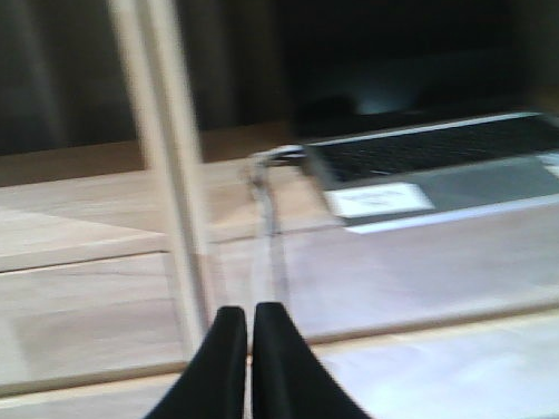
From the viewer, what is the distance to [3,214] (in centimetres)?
61.0

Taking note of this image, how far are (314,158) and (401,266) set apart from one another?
0.501ft

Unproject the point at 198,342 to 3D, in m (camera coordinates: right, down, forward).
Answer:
(-0.086, 0.142, 0.586)

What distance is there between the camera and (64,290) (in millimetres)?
529

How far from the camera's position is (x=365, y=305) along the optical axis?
0.59 meters

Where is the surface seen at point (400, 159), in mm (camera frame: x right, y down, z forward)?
(131, -54, 609)

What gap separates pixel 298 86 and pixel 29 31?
411 millimetres

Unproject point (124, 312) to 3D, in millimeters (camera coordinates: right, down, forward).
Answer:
(-157, 105, 554)

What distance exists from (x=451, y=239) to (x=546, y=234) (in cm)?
10.3

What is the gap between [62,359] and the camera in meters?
0.57

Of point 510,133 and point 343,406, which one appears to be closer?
point 343,406

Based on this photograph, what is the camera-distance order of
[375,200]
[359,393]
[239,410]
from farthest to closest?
[359,393], [375,200], [239,410]

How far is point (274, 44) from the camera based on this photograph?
0.70 m

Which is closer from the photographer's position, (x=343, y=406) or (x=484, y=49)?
(x=343, y=406)

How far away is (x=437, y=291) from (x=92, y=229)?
367 mm

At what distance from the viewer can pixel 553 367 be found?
0.67m

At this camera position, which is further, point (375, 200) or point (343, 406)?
point (375, 200)

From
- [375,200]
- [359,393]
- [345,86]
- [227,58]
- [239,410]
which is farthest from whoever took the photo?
[227,58]

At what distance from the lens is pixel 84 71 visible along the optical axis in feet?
2.71

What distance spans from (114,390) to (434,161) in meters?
0.43

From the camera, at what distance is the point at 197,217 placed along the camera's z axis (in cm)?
51.7

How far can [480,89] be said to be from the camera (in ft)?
2.38

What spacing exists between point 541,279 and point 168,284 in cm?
39.6
